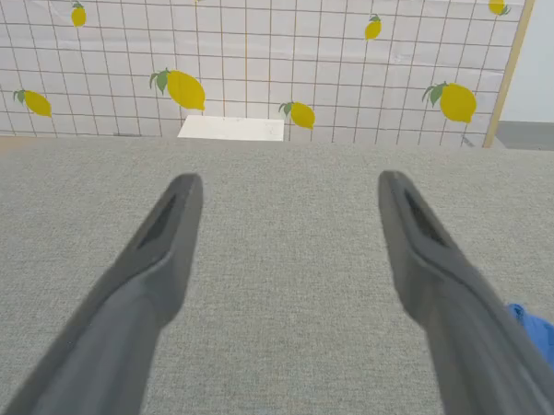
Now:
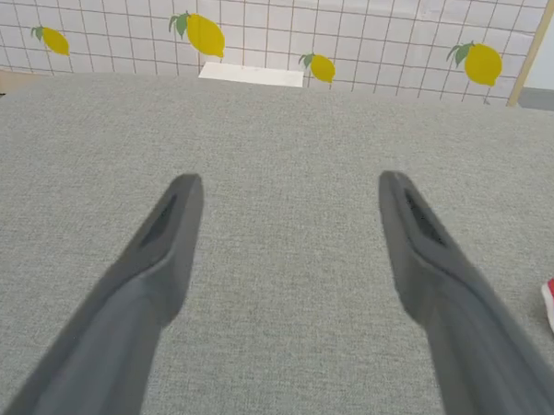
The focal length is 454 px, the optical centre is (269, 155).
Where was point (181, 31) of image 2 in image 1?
[161, 87]
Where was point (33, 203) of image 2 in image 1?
[9, 280]
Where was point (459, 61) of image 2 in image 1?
[434, 101]
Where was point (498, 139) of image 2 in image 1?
[469, 184]
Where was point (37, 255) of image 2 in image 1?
[12, 335]
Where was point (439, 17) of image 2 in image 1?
[411, 61]
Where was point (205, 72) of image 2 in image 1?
[186, 126]
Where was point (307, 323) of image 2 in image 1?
[284, 392]
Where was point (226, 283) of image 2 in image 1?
[202, 354]
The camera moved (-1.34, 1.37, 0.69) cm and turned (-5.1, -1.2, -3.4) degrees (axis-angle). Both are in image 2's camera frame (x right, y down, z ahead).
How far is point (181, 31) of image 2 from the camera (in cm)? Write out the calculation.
Same point in image 1: (161, 87)
Lens distortion: small
With the camera's turn undone = (161, 87) rotated by (5.1, 1.2, 3.4) degrees = (175, 39)
Parallax in y = 39 - 31 = 8 px, too small to triangulate
Depth ≈ 87.6 cm
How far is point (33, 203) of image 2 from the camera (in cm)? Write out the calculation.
Same point in image 1: (9, 280)
Lens distortion: small
With the camera's turn undone = (9, 280) rotated by (5.1, 1.2, 3.4) degrees = (21, 222)
Parallax in y = 222 - 203 = 19 px
Pixels from centre = 222 - 155 = 67 px
Depth = (focal length × move down - pixels from centre × move ahead) / parallax = (454 × 1.37 - 67 × 0.69) / 19 = (621.98 - 46.23) / 19 = 575.75 / 19 = 30.3 cm
